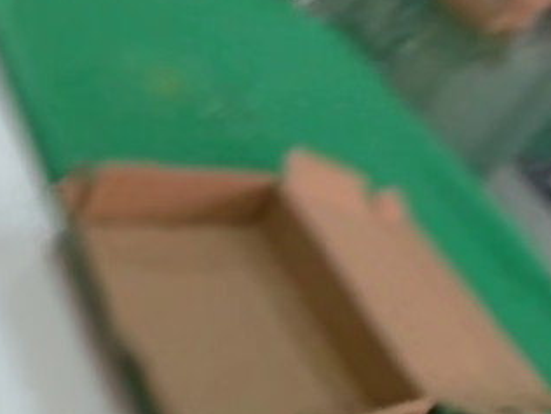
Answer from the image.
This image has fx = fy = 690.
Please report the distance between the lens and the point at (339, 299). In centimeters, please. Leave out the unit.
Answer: 55.1
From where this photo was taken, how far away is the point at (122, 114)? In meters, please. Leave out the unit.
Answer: 0.681
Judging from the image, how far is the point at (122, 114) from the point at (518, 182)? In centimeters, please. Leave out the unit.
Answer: 202.0
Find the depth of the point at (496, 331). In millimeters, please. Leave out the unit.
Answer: 684
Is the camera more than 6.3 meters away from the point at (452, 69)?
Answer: no
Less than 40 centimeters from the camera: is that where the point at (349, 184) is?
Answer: no
